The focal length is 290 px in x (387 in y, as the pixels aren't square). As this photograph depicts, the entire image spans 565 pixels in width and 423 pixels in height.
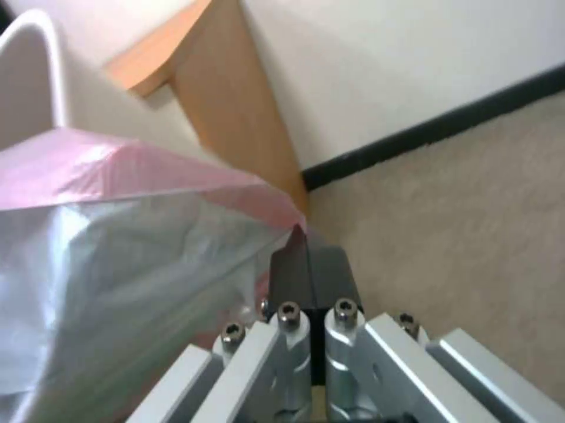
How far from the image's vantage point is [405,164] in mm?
693

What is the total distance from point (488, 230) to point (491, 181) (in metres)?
0.096

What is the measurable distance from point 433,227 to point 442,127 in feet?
0.674

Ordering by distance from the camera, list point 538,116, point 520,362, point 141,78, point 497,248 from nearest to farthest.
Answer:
point 141,78 < point 520,362 < point 497,248 < point 538,116

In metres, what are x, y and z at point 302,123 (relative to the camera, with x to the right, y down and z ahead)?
(0.045, -0.159, 0.692)

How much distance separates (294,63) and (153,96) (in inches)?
14.58

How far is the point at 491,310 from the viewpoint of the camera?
45.7 cm

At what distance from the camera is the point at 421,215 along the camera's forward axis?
0.606 metres

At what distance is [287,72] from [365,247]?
33.4cm

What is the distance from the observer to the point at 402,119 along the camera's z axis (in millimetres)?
670

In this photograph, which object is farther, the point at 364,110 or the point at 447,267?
the point at 364,110

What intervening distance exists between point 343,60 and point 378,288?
1.186 ft

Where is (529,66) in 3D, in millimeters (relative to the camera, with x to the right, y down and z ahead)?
(509, -225, 591)

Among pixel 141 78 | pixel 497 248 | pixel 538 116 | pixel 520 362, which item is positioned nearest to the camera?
pixel 141 78

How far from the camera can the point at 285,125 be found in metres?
0.697

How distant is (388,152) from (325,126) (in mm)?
168

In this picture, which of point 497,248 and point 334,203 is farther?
point 334,203

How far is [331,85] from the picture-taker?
0.638 m

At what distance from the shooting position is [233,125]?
437 mm

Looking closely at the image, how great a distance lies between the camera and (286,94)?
656 millimetres

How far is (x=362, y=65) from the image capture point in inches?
24.06

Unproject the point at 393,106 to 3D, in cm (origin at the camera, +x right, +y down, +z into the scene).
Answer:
(25.0, -18.0, 65.6)

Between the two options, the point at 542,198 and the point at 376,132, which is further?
the point at 376,132
